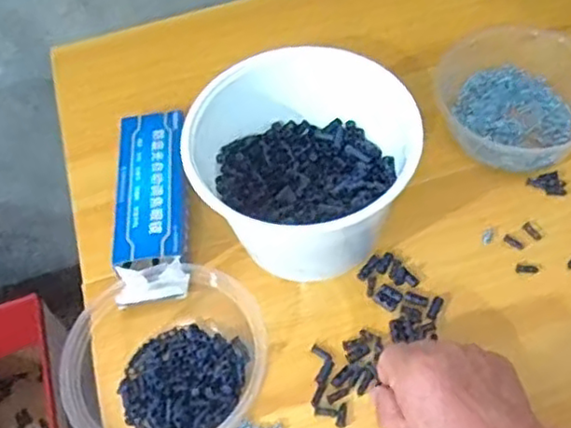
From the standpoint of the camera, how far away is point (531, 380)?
47.8 cm

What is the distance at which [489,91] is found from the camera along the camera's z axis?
0.590m

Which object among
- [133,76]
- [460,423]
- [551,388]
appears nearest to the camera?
[460,423]

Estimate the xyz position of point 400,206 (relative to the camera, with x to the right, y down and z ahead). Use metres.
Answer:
(0.094, -0.006, 0.545)

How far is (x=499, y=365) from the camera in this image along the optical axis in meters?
0.418

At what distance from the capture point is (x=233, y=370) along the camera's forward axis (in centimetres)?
48.4

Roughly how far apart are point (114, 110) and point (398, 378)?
40.0 centimetres

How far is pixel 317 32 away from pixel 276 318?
320 mm

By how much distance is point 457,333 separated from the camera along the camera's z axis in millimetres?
492

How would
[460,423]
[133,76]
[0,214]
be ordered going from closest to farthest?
1. [460,423]
2. [133,76]
3. [0,214]

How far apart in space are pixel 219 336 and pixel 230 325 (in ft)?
0.053

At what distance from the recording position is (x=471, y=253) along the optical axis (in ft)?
1.734

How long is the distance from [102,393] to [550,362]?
0.331m

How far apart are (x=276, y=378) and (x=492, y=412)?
16.2 centimetres

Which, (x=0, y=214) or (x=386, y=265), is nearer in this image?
(x=386, y=265)

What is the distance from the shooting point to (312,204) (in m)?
0.489

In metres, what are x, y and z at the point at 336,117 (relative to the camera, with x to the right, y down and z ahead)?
(0.042, -0.080, 0.547)

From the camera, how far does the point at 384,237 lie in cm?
53.2

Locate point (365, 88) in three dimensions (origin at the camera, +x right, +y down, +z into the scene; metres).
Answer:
(0.061, -0.097, 0.512)

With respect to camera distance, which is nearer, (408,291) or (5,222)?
(408,291)

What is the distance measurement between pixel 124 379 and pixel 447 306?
0.810 feet

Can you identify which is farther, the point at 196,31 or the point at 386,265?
the point at 196,31

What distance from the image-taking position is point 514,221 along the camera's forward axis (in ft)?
1.762
